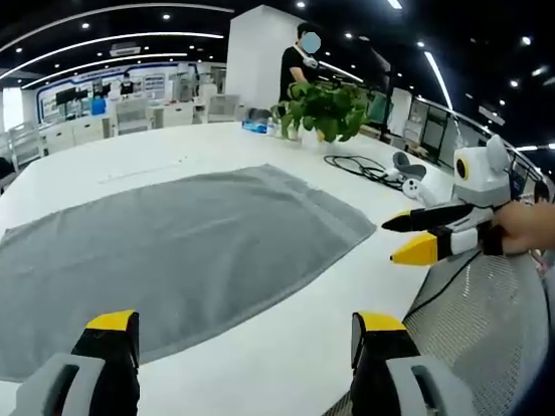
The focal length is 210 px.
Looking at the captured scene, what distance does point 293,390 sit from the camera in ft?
0.437

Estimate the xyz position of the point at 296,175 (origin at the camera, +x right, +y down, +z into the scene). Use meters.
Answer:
(0.049, -0.085, 0.551)

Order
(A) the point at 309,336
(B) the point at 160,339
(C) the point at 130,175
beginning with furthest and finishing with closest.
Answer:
1. (C) the point at 130,175
2. (A) the point at 309,336
3. (B) the point at 160,339

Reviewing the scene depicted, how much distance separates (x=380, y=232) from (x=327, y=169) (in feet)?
1.038

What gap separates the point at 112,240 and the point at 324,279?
30.4 centimetres

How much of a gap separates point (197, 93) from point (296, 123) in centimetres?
322.9

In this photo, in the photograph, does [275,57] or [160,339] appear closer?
[160,339]

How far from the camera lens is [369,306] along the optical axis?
22.7 cm

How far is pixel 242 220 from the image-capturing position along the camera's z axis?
1.108 feet

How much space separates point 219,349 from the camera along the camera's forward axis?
6.21 inches

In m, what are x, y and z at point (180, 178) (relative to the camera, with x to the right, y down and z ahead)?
(-0.217, -0.069, 0.444)

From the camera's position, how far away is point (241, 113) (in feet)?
9.393

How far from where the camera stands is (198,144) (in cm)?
70.4

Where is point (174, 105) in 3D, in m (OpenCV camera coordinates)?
(-1.284, -1.355, 2.287)

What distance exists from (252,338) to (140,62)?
21.614 ft

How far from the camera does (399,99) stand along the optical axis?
4.965 meters

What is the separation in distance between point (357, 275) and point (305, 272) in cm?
7.8

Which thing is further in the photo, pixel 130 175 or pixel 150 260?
pixel 130 175

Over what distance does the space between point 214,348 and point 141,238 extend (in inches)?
7.54

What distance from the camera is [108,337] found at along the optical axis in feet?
0.178

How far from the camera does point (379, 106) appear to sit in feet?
5.558

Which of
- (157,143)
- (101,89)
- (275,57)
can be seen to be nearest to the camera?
(157,143)

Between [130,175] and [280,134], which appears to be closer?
[130,175]
